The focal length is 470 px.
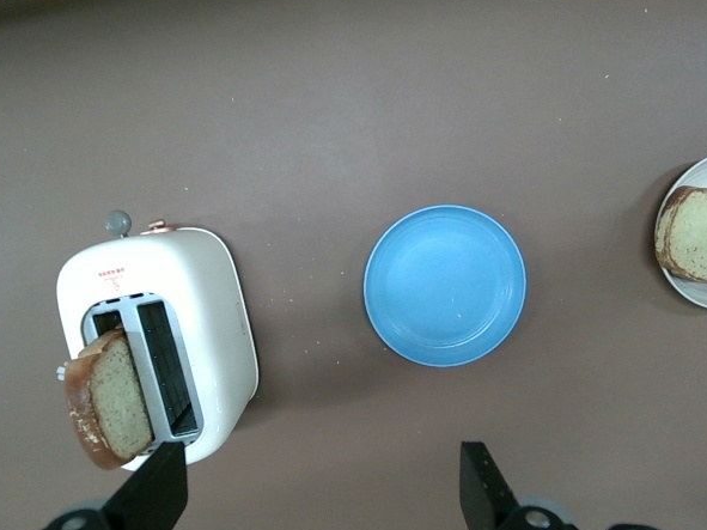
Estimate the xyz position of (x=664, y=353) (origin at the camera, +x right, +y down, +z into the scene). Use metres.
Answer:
(0.411, 0.117, 0.604)

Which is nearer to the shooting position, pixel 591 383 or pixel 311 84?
pixel 311 84

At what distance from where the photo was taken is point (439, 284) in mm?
580

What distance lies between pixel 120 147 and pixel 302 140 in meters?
0.219

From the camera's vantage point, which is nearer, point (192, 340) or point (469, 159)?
point (192, 340)

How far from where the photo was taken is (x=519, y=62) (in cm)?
56.0

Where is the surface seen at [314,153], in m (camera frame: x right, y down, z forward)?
(-0.048, -0.135, 0.565)

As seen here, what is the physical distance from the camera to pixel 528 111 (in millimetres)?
567

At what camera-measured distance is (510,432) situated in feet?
2.003

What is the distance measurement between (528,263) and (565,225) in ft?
0.218

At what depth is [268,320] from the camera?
1.921 ft

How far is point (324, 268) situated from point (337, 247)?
0.032 metres

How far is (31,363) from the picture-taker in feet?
1.914

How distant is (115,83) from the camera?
550mm

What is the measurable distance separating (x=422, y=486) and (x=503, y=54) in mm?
561

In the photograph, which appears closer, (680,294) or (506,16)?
(506,16)

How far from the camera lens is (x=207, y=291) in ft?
1.465
